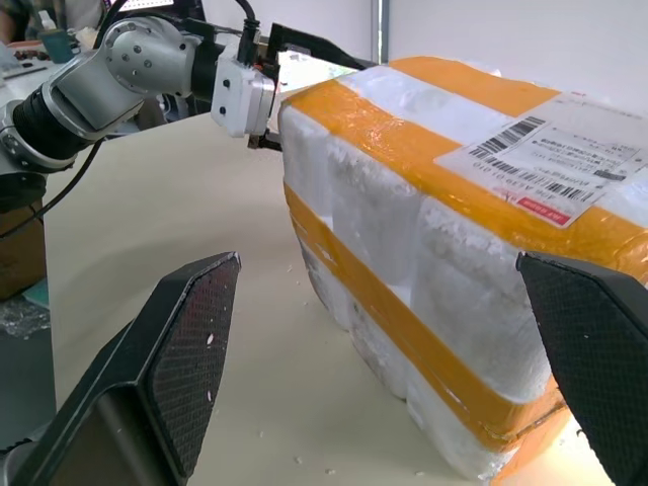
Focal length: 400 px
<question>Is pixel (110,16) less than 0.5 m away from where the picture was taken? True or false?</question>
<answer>true</answer>
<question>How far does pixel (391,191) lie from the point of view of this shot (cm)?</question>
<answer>18.2 cm</answer>
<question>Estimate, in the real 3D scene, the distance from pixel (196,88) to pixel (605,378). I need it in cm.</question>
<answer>32.7 cm</answer>
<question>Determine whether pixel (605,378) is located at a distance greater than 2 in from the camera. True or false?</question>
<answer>true</answer>
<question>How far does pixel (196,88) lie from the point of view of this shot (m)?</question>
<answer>0.320 m</answer>
